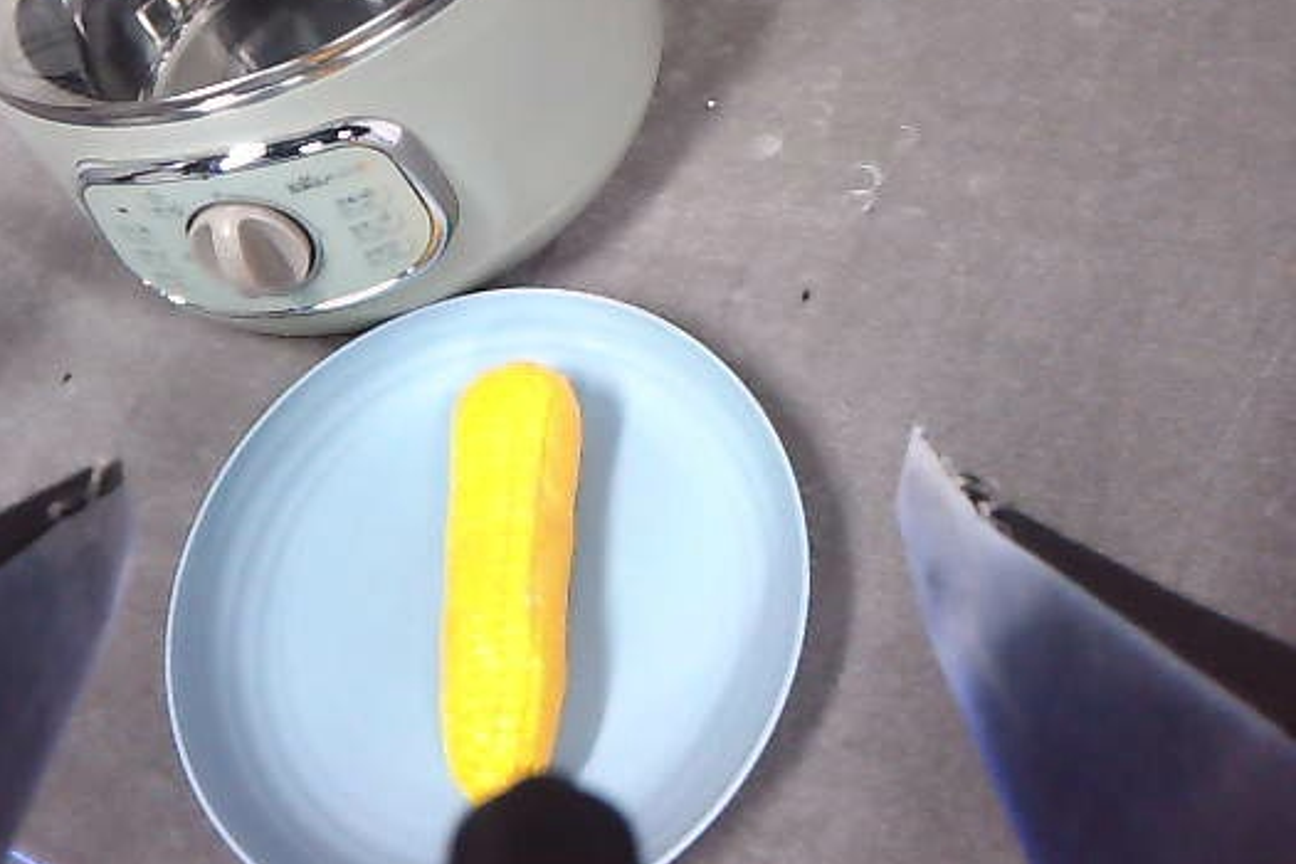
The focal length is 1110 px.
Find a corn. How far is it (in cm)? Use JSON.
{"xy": [519, 425], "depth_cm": 34.2}
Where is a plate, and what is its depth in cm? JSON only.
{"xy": [312, 573], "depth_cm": 37.1}
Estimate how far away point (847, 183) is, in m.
0.412
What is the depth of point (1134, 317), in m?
0.350
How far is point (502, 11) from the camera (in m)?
0.339
